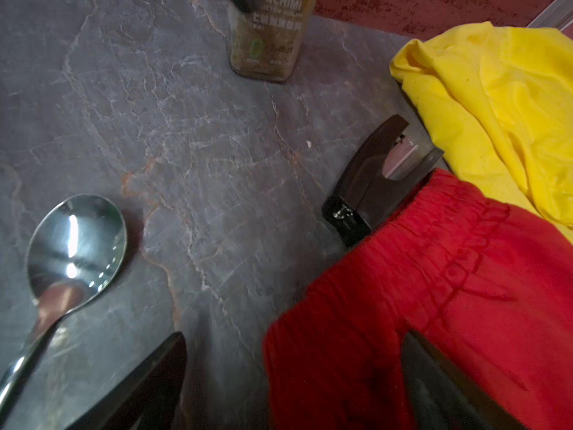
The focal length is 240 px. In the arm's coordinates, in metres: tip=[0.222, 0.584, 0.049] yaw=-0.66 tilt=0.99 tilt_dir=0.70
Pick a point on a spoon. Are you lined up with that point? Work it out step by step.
Spoon: at (73, 242)
Spot straight below the gripper: (285, 347)
Gap right in the picture ≈ -0.089 m
Gap up in the picture ≈ 0.038 m
Picture right, in the arm's axes = (cos(yaw), sin(yaw)) = (cos(-0.66), sin(-0.66)) = (0.790, -0.613)
Picture up, in the arm's axes = (-sin(yaw), cos(yaw)) = (0.613, 0.790)
Move = gap right * picture right + gap up * picture up = -0.089 * (0.790, -0.613) + 0.038 * (0.613, 0.790) = (-0.047, 0.085) m
New position = tip + move = (0.222, 0.584) + (-0.047, 0.085) = (0.175, 0.669) m
Length of the move = sqrt((-0.047)^2 + 0.085^2) = 0.097 m
Lined up (within 0.02 m)? 0.097 >= 0.02, so no
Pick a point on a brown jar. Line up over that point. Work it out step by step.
Brown jar: at (266, 40)
Spot straight below the gripper: (285, 347)
Gap right in the picture ≈ -0.015 m
Gap up in the picture ≈ 0.174 m
Picture right, in the arm's axes = (cos(yaw), sin(yaw)) = (cos(-0.66), sin(-0.66)) = (0.790, -0.613)
Picture up, in the arm's axes = (-sin(yaw), cos(yaw)) = (0.613, 0.790)
Move = gap right * picture right + gap up * picture up = -0.015 * (0.790, -0.613) + 0.174 * (0.613, 0.790) = (0.095, 0.147) m
New position = tip + move = (0.222, 0.584) + (0.095, 0.147) = (0.317, 0.731) m
Length of the move = sqrt(0.095^2 + 0.147^2) = 0.175 m
Lined up before the move (within 0.02 m)? 0.175 >= 0.02, so no
